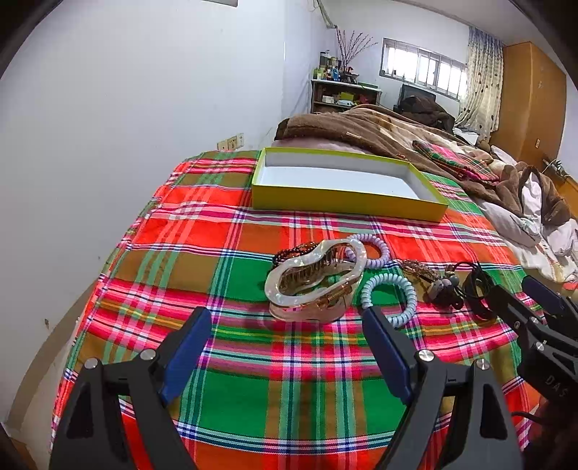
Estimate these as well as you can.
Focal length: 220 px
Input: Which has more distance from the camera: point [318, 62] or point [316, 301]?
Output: point [318, 62]
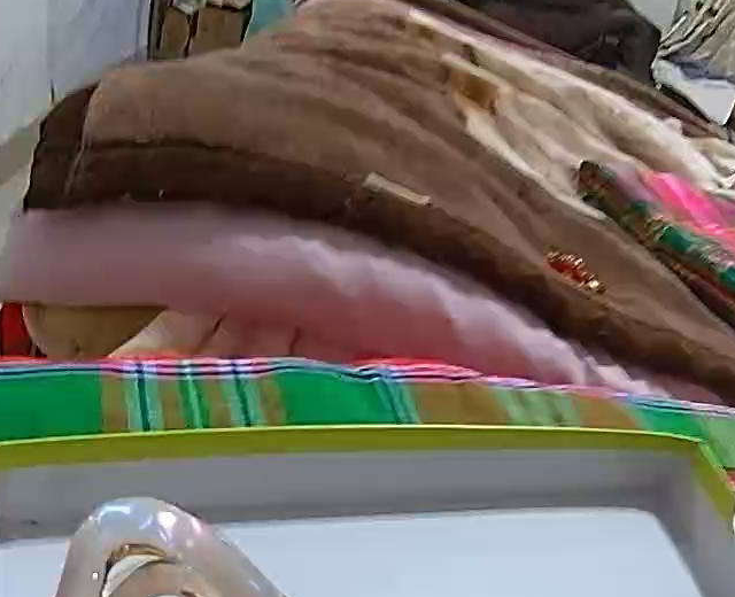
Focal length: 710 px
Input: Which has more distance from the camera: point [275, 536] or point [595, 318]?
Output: point [595, 318]
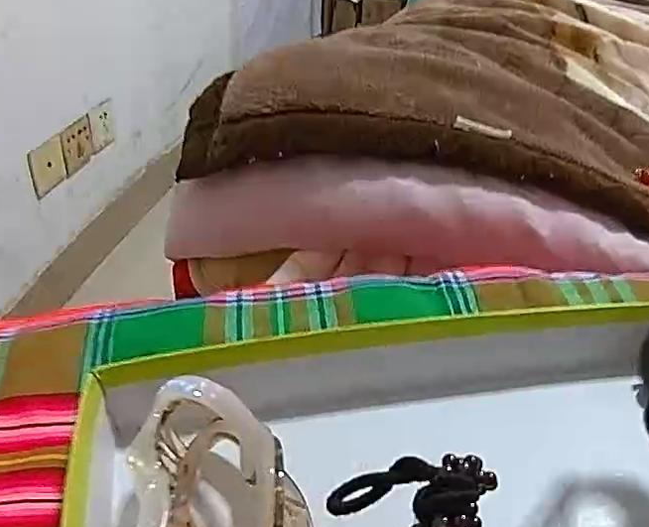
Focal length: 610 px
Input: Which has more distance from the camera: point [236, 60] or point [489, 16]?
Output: point [236, 60]
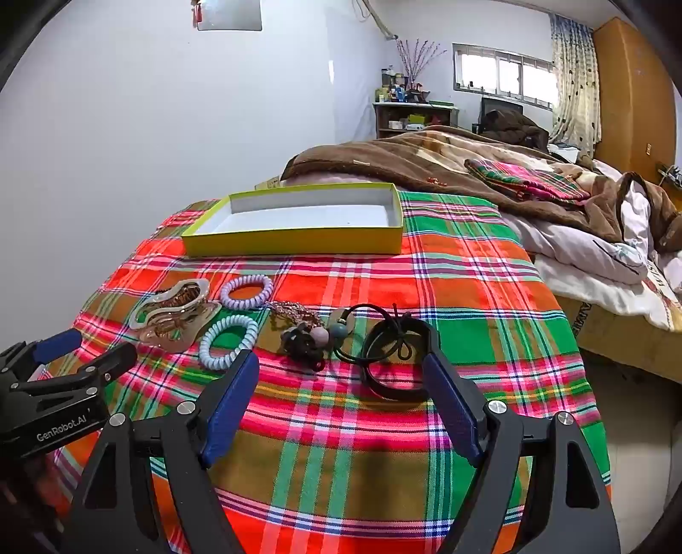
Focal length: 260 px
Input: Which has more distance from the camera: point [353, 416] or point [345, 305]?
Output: point [345, 305]
